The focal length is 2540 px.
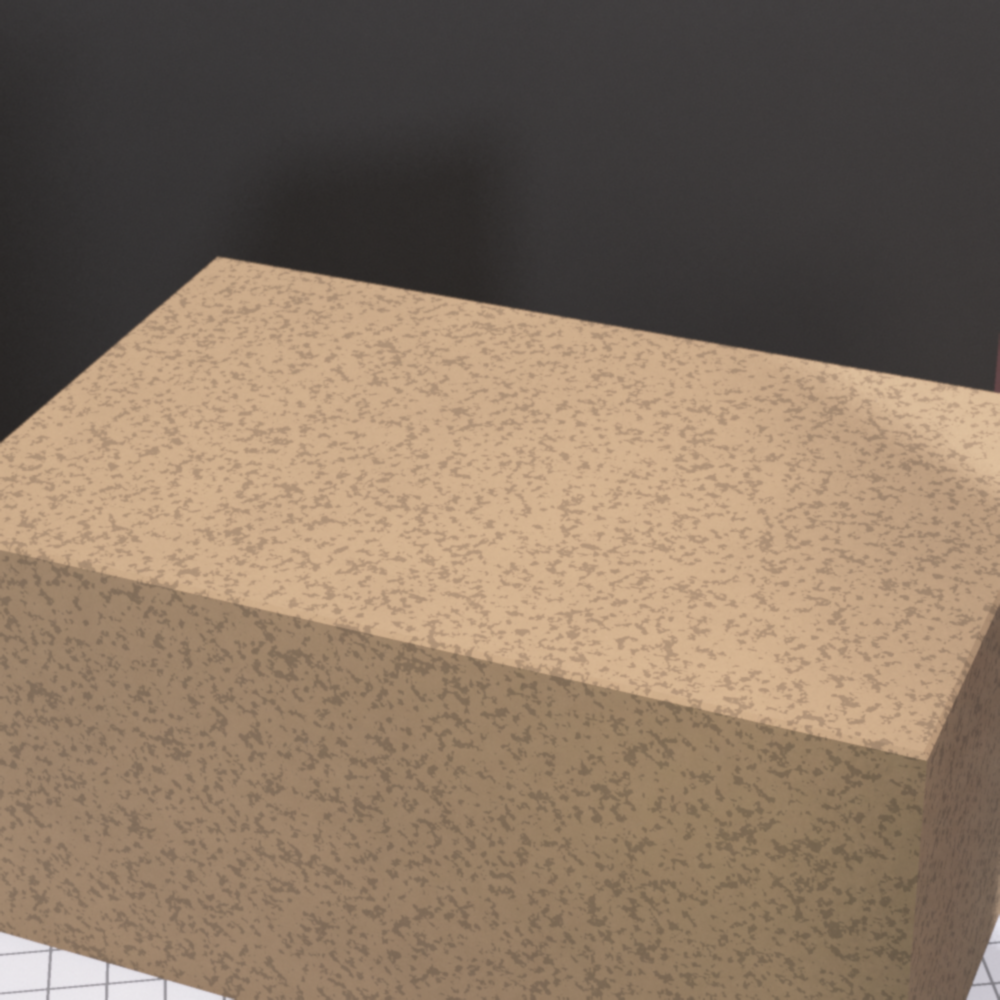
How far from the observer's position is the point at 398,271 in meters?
0.878

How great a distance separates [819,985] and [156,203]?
516 millimetres

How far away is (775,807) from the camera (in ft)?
1.266

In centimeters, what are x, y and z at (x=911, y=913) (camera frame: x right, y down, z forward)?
(6.2, 6.3, 38.5)

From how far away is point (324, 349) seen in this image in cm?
48.2

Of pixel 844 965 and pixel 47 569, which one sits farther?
pixel 47 569

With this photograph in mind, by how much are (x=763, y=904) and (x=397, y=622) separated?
0.072 m

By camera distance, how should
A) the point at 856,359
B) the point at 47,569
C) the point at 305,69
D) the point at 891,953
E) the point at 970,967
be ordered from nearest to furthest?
the point at 891,953 → the point at 47,569 → the point at 970,967 → the point at 305,69 → the point at 856,359

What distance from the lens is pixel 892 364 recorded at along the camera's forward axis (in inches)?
36.19

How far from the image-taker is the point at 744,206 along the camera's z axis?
0.880m

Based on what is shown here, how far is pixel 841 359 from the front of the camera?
916 mm

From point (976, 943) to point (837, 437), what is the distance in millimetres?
93

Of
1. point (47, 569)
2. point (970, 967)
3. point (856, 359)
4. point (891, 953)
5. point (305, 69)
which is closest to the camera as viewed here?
point (891, 953)

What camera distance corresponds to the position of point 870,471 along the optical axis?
1.440 feet

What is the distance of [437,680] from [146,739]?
0.062 m

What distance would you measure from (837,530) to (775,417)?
0.128ft

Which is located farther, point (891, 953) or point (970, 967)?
point (970, 967)

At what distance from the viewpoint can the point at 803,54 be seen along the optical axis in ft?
2.799

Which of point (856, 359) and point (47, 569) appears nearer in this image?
point (47, 569)

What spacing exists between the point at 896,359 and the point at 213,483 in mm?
517

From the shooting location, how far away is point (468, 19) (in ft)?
2.736

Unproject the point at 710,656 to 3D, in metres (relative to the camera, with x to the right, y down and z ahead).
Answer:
(0.032, 0.024, 0.393)

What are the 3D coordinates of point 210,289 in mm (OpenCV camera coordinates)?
(-57, -42, 505)
